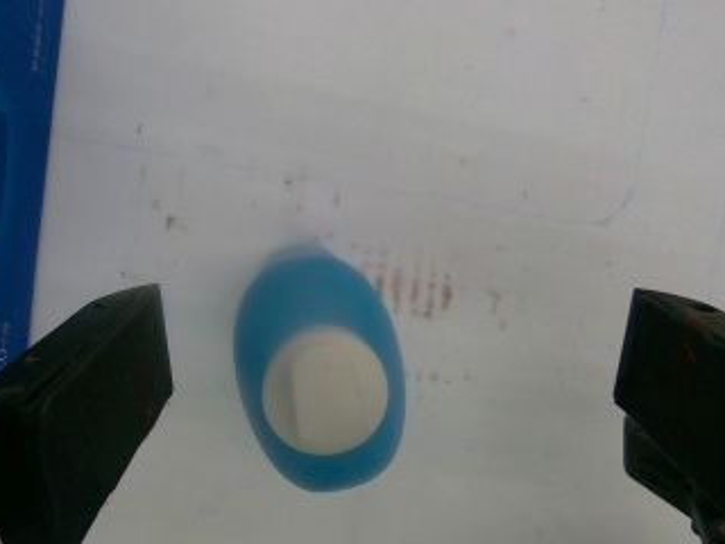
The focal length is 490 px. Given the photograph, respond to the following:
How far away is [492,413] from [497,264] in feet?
0.320

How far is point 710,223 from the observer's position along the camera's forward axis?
0.331 metres

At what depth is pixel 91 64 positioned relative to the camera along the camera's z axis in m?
0.271

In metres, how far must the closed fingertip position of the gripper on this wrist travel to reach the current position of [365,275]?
0.188

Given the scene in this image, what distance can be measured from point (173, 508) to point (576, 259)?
0.982 feet

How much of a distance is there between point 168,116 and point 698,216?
341 millimetres

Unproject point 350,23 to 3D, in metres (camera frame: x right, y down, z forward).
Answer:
(-0.008, -0.146, 0.289)

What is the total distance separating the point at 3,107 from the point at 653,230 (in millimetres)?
377

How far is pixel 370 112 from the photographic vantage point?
29.6 cm

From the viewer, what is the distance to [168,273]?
0.287m

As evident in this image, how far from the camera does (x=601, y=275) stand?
0.324m

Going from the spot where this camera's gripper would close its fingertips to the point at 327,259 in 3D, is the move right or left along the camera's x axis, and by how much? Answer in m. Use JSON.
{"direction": "left", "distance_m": 0.026}

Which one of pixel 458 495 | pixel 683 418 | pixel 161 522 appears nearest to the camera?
pixel 683 418

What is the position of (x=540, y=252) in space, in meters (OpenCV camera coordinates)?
(0.112, -0.012, 0.317)

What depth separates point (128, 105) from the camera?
276 millimetres

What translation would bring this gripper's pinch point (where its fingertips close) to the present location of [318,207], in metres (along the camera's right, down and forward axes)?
(-0.032, -0.047, 0.182)

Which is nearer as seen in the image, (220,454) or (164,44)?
(164,44)

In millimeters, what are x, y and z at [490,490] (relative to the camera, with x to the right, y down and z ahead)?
(85, 145, 329)

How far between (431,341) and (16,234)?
0.242 meters

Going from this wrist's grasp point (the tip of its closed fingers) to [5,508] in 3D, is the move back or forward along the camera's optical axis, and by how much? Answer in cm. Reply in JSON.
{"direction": "back", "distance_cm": 5.4}

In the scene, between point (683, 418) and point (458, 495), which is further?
point (458, 495)

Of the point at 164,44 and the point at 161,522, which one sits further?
the point at 161,522

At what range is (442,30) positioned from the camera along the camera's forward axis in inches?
11.69

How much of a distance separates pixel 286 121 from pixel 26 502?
0.848ft

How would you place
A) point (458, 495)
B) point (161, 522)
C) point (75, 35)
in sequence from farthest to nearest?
point (458, 495)
point (161, 522)
point (75, 35)

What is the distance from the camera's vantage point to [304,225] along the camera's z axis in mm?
296

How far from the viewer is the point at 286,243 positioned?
0.295 m
